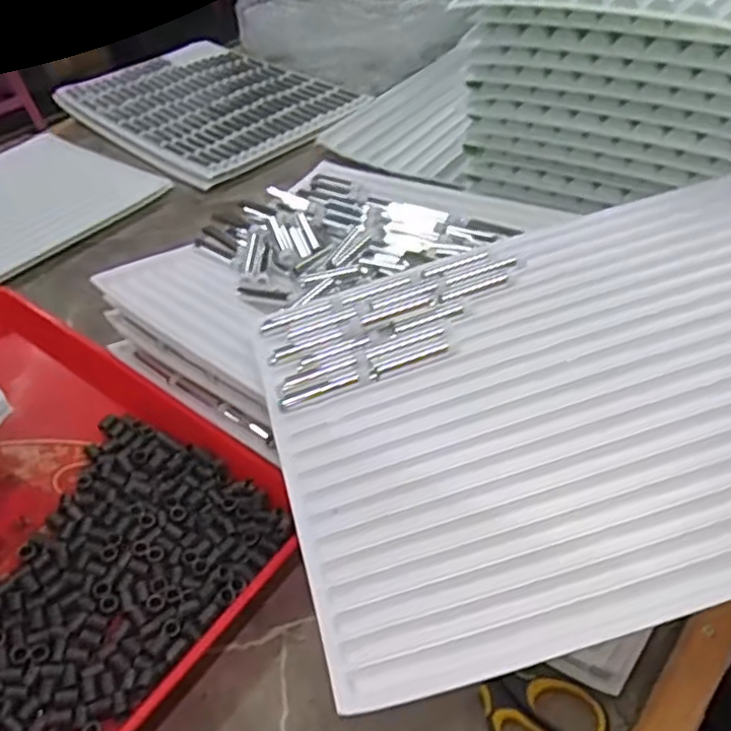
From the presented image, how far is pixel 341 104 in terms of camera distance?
3.829 ft

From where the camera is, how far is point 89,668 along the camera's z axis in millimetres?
481

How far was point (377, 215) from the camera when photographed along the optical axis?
2.274ft

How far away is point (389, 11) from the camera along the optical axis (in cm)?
118.8

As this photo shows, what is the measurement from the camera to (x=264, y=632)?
1.659 ft

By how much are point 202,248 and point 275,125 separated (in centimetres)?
53.2

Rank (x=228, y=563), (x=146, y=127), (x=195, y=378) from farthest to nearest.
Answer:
(x=146, y=127), (x=195, y=378), (x=228, y=563)

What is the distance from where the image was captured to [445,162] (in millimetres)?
966

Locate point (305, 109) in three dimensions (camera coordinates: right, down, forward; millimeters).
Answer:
(-98, -417, 1175)

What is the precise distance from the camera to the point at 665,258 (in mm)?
521

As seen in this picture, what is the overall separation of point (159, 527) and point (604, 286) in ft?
1.225

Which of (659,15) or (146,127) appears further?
(146,127)

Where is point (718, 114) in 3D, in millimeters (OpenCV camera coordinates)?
(294, -209, 602)

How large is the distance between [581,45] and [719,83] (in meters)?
0.121

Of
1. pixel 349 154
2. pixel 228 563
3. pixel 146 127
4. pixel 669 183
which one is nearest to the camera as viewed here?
pixel 228 563

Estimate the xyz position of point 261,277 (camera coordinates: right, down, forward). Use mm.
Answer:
(-92, -78, 642)

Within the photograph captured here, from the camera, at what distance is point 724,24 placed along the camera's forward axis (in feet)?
1.769

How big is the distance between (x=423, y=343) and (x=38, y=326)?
1.215 feet

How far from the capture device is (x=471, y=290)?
54.2 centimetres

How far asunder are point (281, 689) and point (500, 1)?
0.592 metres

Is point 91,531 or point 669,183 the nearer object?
point 91,531

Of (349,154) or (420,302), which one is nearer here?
(420,302)

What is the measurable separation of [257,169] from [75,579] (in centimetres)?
69.0
